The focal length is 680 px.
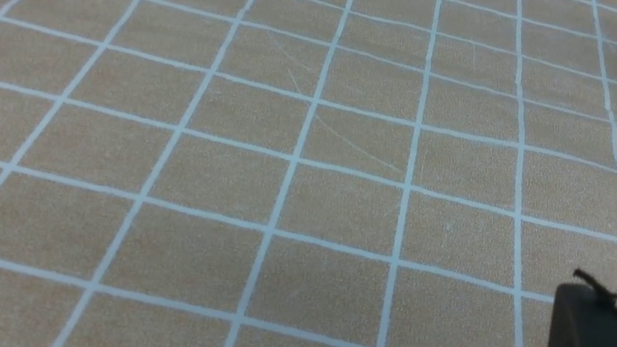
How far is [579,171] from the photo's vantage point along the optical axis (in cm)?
31.2

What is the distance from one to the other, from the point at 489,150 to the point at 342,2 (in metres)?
0.13

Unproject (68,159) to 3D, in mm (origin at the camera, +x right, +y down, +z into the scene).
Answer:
(-94, -6, 281)

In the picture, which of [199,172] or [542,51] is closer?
[199,172]

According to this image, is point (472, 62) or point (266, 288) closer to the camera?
point (266, 288)

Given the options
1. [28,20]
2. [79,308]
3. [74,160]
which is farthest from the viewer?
[28,20]

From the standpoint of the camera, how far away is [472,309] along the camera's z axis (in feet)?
0.84

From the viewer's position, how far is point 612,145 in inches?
12.87

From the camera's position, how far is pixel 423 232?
0.906 feet

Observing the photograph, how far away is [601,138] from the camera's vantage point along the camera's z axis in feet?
1.08

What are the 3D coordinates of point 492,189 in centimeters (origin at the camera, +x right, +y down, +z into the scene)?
(8.2, 0.7, 29.7)

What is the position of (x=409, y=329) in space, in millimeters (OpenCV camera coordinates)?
(37, 57, 246)

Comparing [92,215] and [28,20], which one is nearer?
[92,215]

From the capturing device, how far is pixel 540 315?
10.12 inches

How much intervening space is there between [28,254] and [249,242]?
7.6cm

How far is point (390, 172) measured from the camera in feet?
0.97

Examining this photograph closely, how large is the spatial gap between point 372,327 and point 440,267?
0.04 metres

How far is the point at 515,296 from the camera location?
0.26 meters

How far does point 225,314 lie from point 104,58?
5.71 inches

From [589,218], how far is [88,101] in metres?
0.23

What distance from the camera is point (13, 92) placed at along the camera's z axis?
302 millimetres

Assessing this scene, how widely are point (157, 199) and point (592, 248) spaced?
181 millimetres

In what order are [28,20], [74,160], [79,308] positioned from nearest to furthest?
1. [79,308]
2. [74,160]
3. [28,20]
